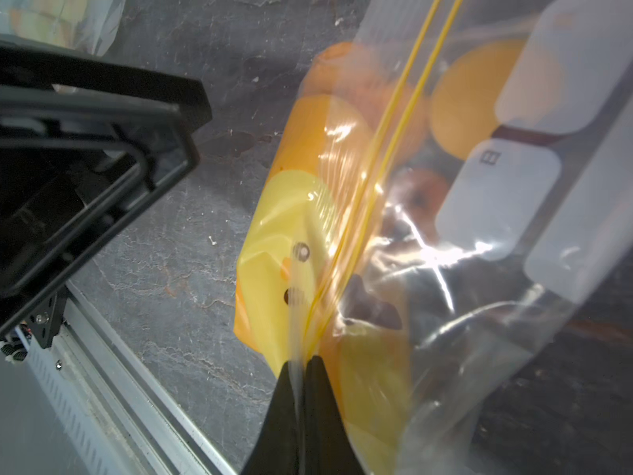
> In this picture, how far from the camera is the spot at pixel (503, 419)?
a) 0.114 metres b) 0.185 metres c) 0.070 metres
a
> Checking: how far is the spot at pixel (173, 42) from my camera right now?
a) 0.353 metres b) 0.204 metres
b
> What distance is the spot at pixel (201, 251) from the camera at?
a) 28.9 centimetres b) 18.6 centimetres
b
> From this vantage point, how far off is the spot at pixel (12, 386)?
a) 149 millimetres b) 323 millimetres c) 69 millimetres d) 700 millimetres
b
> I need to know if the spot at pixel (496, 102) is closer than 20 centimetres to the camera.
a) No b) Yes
b
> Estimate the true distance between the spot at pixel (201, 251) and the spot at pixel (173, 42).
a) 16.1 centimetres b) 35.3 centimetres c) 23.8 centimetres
a
